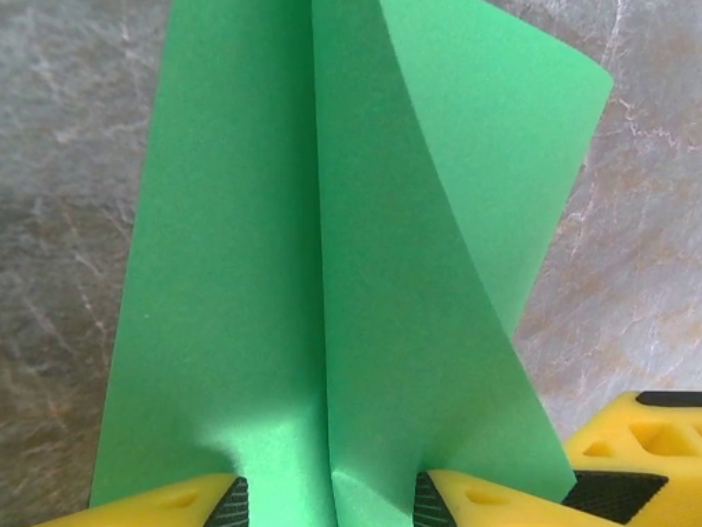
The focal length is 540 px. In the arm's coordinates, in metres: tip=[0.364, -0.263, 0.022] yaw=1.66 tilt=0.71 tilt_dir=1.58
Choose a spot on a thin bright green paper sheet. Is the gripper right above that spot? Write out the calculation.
Thin bright green paper sheet: at (368, 138)
Spot straight below the gripper: (300, 468)
Offset right in the picture ≈ 0.013 m
Offset up in the picture ≈ 0.058 m
Picture right, in the arm's axes = (cos(yaw), sin(yaw)) = (cos(1.66), sin(1.66)) = (-0.089, 0.996)
Picture up, in the arm's axes = (-sin(yaw), cos(yaw)) = (-0.996, -0.089)
Move = offset right × picture right + offset up × picture up = 0.013 × (-0.089, 0.996) + 0.058 × (-0.996, -0.089) = (-0.059, 0.008) m
Target = tip + move = (0.364, -0.263) + (-0.059, 0.008) = (0.305, -0.255) m
Distance to move = √((-0.059)² + 0.008²) = 0.060 m
Lined up (within 0.02 m)? 0.060 ≥ 0.02, so no
